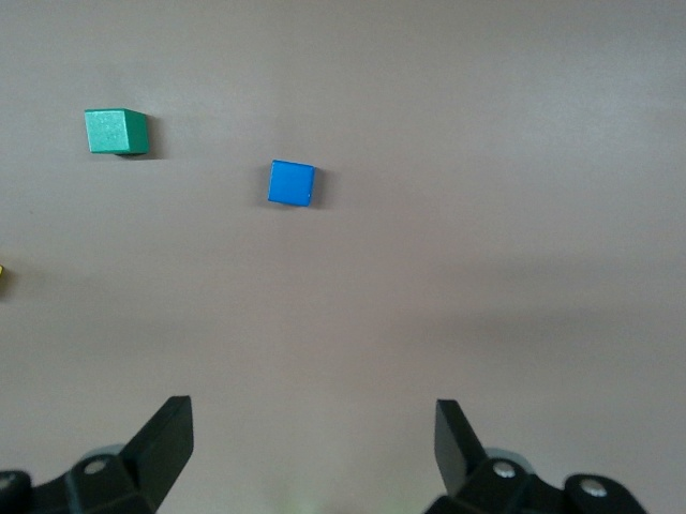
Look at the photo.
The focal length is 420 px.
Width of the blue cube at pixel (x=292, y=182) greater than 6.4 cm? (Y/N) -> N
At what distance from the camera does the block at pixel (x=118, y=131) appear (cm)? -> approx. 48.9 cm
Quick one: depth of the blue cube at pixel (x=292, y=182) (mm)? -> approx. 498 mm
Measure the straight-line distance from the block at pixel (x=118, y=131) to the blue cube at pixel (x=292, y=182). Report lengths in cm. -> approx. 21.5 cm
